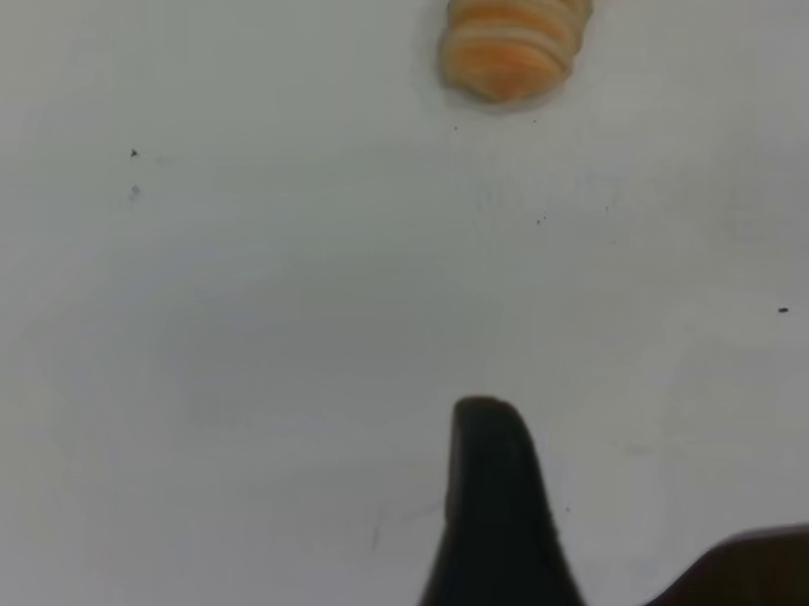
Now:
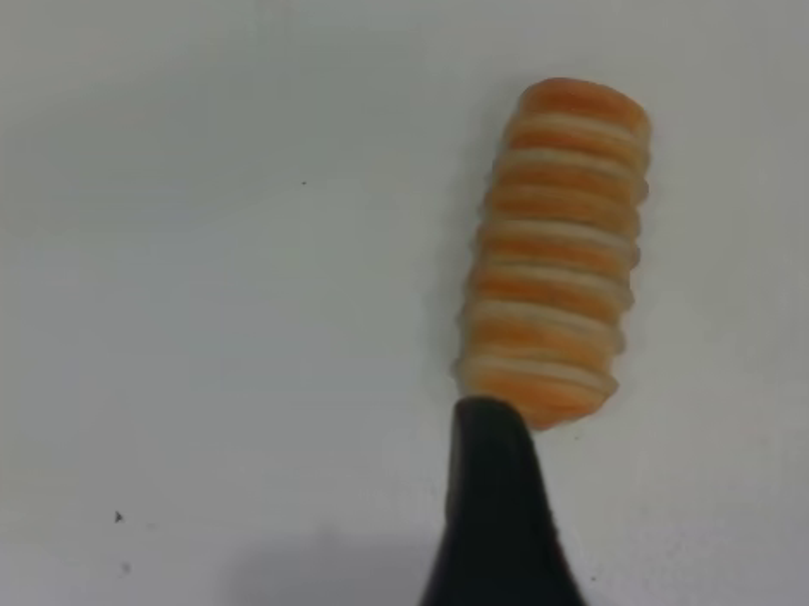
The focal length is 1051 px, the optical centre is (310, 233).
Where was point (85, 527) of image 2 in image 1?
[103, 159]
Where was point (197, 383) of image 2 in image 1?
[213, 64]
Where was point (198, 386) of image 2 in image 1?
[214, 66]
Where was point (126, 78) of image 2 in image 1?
out of view
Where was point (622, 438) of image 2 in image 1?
[576, 123]
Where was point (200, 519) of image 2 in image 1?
[204, 160]
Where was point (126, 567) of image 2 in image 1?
[135, 190]
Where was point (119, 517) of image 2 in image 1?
[134, 154]
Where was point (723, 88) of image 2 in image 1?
out of view
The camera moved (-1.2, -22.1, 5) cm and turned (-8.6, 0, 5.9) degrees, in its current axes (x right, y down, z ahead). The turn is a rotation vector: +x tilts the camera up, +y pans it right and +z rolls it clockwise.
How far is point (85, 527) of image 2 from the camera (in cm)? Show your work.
Match in image 1: (103, 159)
Lens distortion: small
With the camera's turn undone = (103, 159) rotated by (8.6, 0, -5.9) degrees = (84, 20)
Disparity in y = 20 - 527 = -507 px
Pixels from centre = 20 - 233 = -213 px
Depth = (focal length * move down - pixels from centre * move ahead) / disparity = (1051 * (-22.1) - (-213) * 5) / (-507) = (-23227.1 - (-1065)) / (-507) = -22162.1 / (-507) = 43.7 cm
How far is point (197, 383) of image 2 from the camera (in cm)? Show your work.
Match in image 1: (213, 64)
Lens distortion: small
With the camera's turn undone = (213, 64) rotated by (8.6, 0, -5.9) degrees = (184, -91)
Disparity in y = -91 - 383 = -474 px
Pixels from centre = -91 - 233 = -324 px
Depth = (focal length * move down - pixels from centre * move ahead) / disparity = (1051 * (-22.1) - (-324) * 5) / (-474) = (-23227.1 - (-1620)) / (-474) = -21607.1 / (-474) = 45.6 cm
